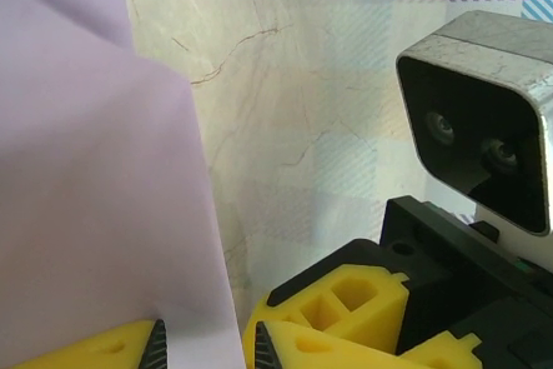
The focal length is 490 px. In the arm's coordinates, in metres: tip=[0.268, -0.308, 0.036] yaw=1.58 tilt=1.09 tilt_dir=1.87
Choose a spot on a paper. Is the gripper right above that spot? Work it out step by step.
Paper: pixel (14, 197)
Where the gripper would land: (126, 321)
Offset right in the picture ~ -0.028 m
Offset up in the picture ~ 0.034 m
Picture right, in the arm's axes = (cos(yaw), sin(yaw)) = (cos(1.58), sin(1.58)) = (-0.009, 1.000)
Picture up, in the arm's axes = (-sin(yaw), cos(yaw)) = (-1.000, -0.009)
Move = offset right * picture right + offset up * picture up = -0.028 * (-0.009, 1.000) + 0.034 * (-1.000, -0.009) = (-0.034, -0.028) m
Goal = tip + move = (0.268, -0.308) + (-0.034, -0.028) = (0.234, -0.336) m
Length of the move = sqrt((-0.034)**2 + (-0.028)**2) = 0.044 m
Lined up (within 0.02 m)? 0.044 >= 0.02, so no
